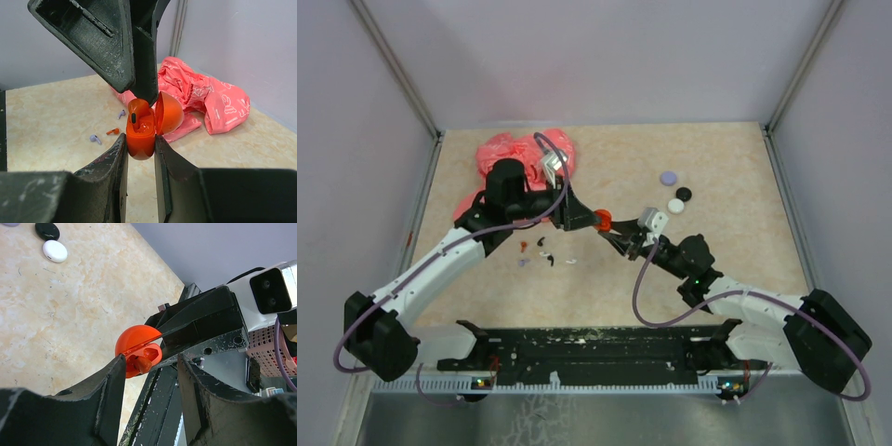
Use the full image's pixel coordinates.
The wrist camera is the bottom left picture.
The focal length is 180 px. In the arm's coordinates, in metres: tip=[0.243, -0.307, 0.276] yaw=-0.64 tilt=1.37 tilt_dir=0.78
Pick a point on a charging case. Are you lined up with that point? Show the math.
Charging case: pixel (135, 339)
Where the gripper would land if lowered straight down: (144, 361)
Offset right in the image: about -0.017 m
Offset up in the image: about 0.014 m
Image right, in the arm's axes = (cos(yaw), sin(yaw)) = (cos(-0.64), sin(-0.64)) = (0.802, -0.597)
Image up, in the arm's axes = (-sin(yaw), cos(yaw)) = (0.597, 0.802)
Move = offset right * image right + offset up * image up = -0.017 * (0.802, -0.597) + 0.014 * (0.597, 0.802) = (-0.005, 0.021) m
Goal = tip + move = (0.243, -0.307) + (-0.005, 0.021) = (0.238, -0.286) m
Distance to move = sqrt((-0.005)^2 + 0.021^2) = 0.022 m
Lined up (within 0.02 m)? 0.022 >= 0.02, so no
